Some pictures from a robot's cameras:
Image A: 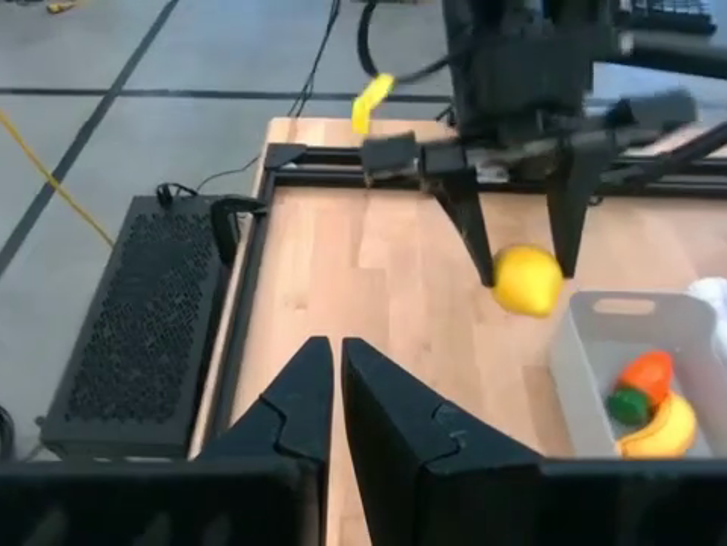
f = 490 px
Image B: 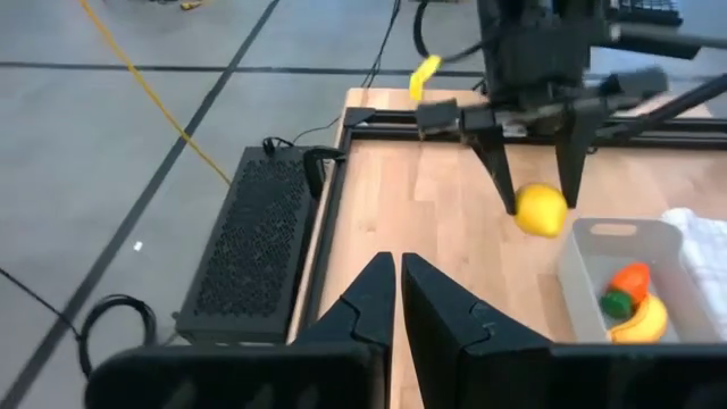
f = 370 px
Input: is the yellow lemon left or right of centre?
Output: right
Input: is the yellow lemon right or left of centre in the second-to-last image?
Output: right
